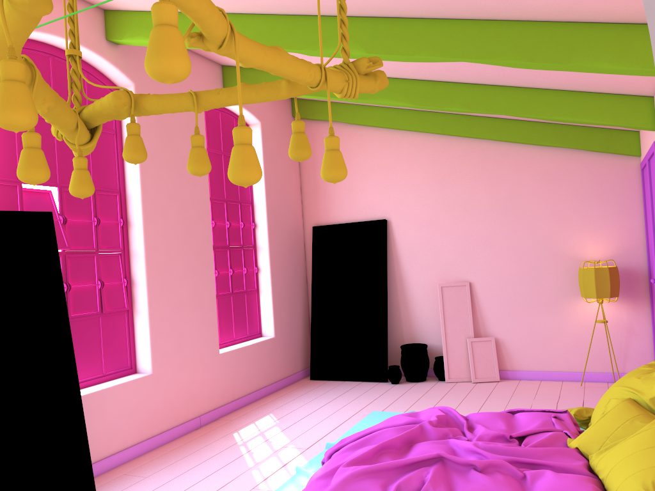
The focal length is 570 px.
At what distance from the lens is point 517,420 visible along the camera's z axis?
4.34m

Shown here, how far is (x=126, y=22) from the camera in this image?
16.8 feet

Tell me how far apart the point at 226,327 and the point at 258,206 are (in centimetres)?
170

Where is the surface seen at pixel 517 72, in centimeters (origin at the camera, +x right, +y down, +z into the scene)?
(165, -156, 493)

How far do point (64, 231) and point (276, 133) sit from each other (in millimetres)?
3756

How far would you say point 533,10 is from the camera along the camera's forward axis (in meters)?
3.48

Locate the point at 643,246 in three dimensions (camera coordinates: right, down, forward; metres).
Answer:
(3.70, -0.07, 6.64)

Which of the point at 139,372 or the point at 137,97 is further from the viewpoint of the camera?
the point at 139,372

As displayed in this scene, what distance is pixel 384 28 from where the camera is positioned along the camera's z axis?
160 inches

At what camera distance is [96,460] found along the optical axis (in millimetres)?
4817

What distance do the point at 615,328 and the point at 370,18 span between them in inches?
192

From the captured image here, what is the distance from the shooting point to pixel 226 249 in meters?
7.06

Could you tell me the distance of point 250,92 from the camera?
7.85 ft

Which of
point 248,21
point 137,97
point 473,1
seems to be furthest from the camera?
point 248,21

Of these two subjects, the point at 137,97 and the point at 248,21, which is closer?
the point at 137,97

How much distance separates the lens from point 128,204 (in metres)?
5.57

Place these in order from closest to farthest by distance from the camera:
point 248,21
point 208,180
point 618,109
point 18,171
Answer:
1. point 18,171
2. point 248,21
3. point 618,109
4. point 208,180

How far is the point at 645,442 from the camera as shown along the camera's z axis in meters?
3.09

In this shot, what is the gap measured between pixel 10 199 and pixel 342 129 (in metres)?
4.84

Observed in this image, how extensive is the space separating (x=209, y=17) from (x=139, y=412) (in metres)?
4.55

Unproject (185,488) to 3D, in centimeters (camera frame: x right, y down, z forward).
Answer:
(-110, 183, 439)

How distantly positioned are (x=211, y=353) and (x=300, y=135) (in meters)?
4.39

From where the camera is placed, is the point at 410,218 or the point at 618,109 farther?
the point at 410,218
